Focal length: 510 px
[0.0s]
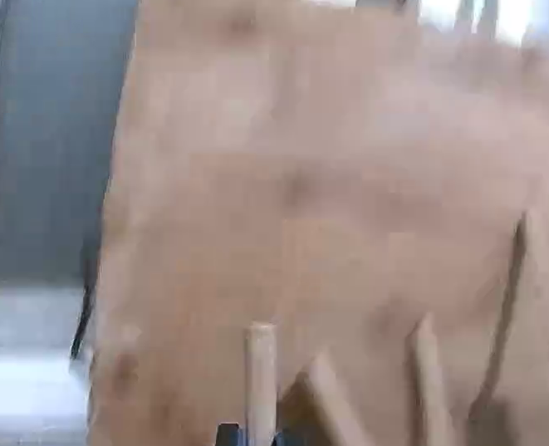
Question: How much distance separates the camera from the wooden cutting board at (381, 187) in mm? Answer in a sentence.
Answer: The camera is separated from the wooden cutting board at (381, 187) by 271 mm.

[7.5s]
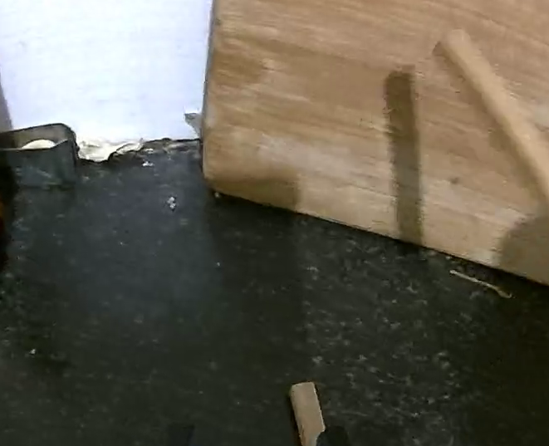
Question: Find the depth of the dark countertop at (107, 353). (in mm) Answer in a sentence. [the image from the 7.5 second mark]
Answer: The distance between the lens and the dark countertop at (107, 353) is 145 mm.

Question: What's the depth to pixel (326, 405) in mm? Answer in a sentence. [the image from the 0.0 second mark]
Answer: Pixel (326, 405) appears at a camera distance of 252 mm.

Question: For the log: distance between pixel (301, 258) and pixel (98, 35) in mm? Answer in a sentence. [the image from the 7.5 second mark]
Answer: A straight line from pixel (301, 258) to pixel (98, 35) would be 106 mm long.

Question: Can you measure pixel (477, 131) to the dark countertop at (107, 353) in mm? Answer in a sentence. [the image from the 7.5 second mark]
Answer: In the real scene, pixel (477, 131) and the dark countertop at (107, 353) are separated by 133 mm, point to point.

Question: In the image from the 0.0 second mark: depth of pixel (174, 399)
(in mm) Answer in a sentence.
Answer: The estimated depth of pixel (174, 399) from the camera is 268 mm.

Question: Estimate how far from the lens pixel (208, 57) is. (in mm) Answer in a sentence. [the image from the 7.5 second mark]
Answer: The distance from the camera to pixel (208, 57) is 157 mm.

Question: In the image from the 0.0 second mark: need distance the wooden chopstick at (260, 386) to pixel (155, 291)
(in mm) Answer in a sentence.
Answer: As the crow flies, the wooden chopstick at (260, 386) to pixel (155, 291) is 169 mm.

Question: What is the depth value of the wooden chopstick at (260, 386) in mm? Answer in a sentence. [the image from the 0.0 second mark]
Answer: From where the picture was taken, the wooden chopstick at (260, 386) is about 112 mm away.

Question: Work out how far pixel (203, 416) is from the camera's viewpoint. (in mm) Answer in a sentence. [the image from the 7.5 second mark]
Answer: The distance between the lens and pixel (203, 416) is 137 mm.

